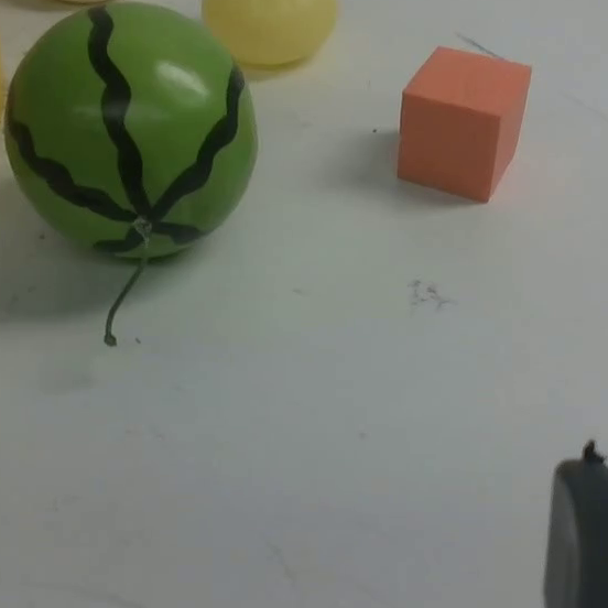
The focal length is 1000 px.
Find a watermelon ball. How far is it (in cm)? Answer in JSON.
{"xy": [129, 130], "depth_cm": 27.6}
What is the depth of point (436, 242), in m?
0.332
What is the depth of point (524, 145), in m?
0.370
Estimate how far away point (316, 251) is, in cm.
33.0
